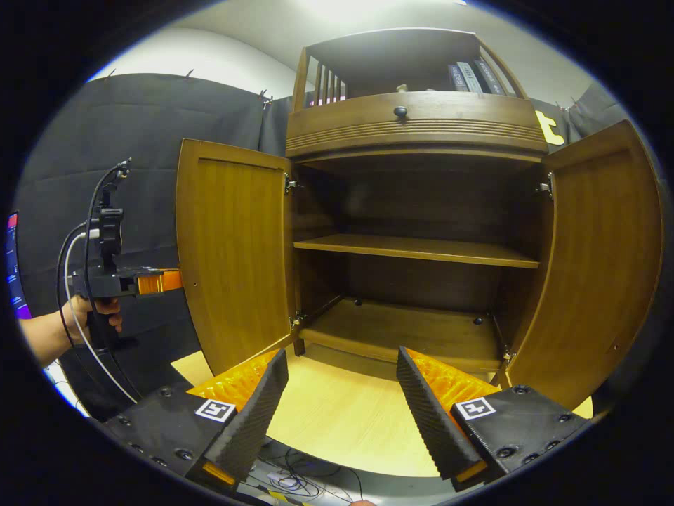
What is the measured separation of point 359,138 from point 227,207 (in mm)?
307

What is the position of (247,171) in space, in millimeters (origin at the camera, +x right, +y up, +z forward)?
(-184, 190, 409)

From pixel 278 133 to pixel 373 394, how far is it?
142.6 centimetres

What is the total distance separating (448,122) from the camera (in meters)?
0.319

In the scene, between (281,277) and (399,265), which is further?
(399,265)

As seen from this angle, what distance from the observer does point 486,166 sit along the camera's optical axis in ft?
1.270

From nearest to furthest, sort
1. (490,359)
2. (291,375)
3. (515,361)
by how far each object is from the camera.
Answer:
(515,361), (490,359), (291,375)

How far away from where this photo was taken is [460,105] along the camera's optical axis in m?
0.299

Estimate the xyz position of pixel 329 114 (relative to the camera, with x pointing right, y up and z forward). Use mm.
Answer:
(-19, 365, 429)

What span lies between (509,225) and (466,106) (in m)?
0.427

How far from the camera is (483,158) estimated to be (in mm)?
329

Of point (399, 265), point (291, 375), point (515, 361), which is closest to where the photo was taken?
point (515, 361)

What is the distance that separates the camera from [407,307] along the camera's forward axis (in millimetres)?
802

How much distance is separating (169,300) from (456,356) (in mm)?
1211

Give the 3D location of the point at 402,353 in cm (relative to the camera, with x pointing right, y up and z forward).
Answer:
(4.2, -7.3, 12.7)

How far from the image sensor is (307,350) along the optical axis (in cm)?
67.3

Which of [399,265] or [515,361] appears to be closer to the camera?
[515,361]

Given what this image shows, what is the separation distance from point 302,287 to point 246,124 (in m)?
1.280

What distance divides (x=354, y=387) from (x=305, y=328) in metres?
0.251

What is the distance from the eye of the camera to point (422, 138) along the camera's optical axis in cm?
34.9

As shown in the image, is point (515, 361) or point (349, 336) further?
point (349, 336)

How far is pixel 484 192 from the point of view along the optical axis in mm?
608

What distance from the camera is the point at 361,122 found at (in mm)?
399
